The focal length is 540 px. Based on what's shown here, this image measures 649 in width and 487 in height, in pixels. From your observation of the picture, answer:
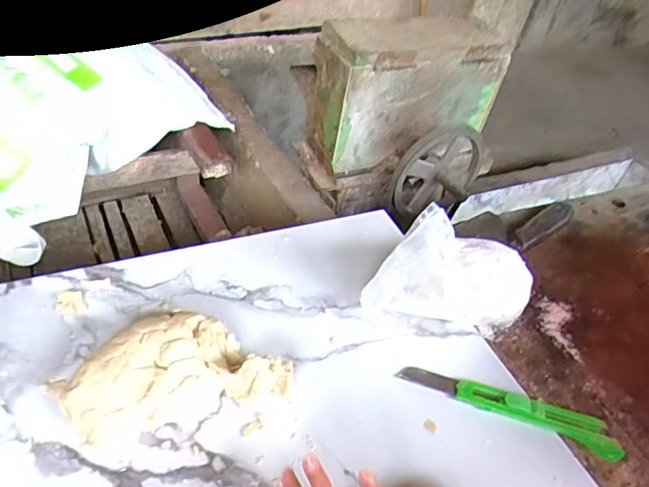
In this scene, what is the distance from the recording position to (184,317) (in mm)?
452

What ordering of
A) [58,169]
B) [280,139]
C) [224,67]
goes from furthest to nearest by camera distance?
[280,139]
[224,67]
[58,169]

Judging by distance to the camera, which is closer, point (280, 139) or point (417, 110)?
point (417, 110)

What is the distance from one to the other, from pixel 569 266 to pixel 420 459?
0.34 metres

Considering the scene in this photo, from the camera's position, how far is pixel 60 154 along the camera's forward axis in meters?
0.88

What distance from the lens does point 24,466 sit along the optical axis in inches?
15.77

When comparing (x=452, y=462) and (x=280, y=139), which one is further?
(x=280, y=139)

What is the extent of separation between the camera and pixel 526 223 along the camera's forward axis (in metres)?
0.69

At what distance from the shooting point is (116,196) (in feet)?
3.99

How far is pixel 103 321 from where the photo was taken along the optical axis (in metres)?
0.51

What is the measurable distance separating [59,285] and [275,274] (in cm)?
21.6

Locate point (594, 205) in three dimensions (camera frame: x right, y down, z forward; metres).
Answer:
(0.377, -0.053, 0.771)

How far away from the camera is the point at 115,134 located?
0.96 metres

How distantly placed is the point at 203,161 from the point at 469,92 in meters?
0.53

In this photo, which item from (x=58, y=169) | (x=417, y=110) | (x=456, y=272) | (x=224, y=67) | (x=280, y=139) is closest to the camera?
(x=456, y=272)

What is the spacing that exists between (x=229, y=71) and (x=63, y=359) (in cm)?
125.7

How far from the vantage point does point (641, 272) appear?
0.68 m

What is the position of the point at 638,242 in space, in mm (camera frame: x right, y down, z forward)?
(414, -1, 729)

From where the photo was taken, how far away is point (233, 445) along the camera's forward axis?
435mm

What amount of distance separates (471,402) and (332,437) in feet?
0.43

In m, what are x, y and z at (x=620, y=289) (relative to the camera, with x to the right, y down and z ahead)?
(0.354, 0.055, 0.660)

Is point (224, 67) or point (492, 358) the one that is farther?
point (224, 67)

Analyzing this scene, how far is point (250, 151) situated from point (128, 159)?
9.75 inches
